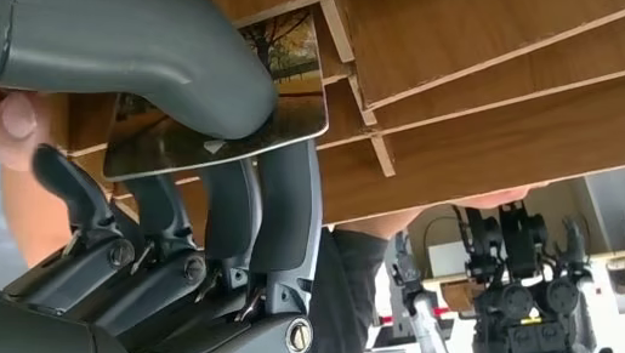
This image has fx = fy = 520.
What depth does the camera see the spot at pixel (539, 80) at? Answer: 0.156 m.
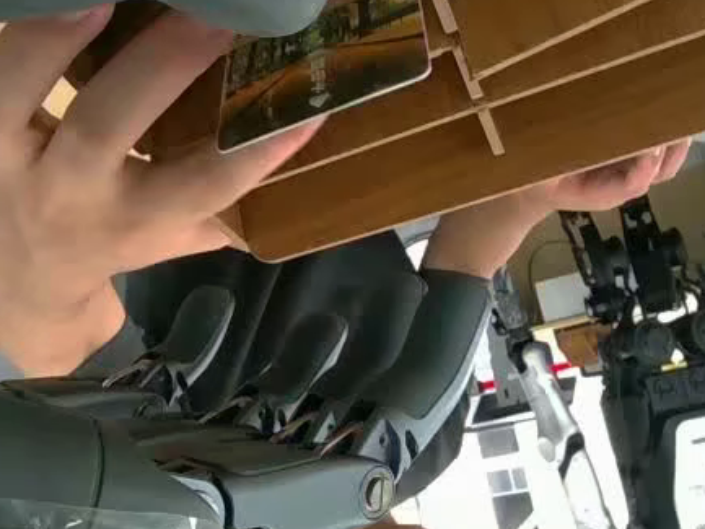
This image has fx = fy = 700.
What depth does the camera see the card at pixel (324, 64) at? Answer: 0.169 m.
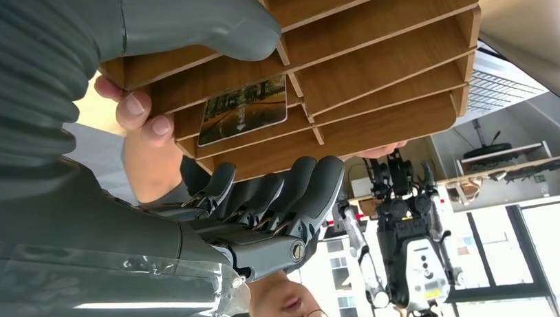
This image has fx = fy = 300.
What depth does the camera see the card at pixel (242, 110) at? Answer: 0.170 m.
